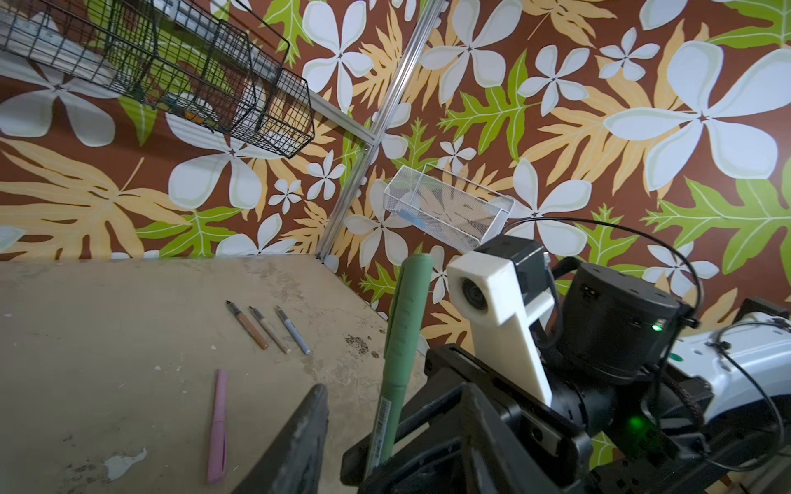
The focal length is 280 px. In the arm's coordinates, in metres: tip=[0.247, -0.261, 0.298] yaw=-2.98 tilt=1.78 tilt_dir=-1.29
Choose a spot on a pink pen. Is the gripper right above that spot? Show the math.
Pink pen: at (217, 422)
Going straight down, the gripper lands: below the picture
Gap right in the picture: about -0.089 m
Gap up in the picture: about 0.194 m
Picture right, in the arm's axes = (cos(yaw), sin(yaw)) = (cos(-2.98), sin(-2.98)) = (-0.987, -0.161)
Picture up, in the arm's axes = (-sin(yaw), cos(yaw)) = (0.161, -0.987)
Move = gap right * picture right + gap up * picture up = -0.089 * (-0.987, -0.161) + 0.194 * (0.161, -0.987) = (0.119, -0.177) m
New position = tip + move = (0.247, -0.261) + (0.119, -0.177) = (0.366, -0.438) m
Length of the move = sqrt(0.119^2 + (-0.177)^2) = 0.213 m
Lined up (within 0.02 m)? 0.213 >= 0.02, so no
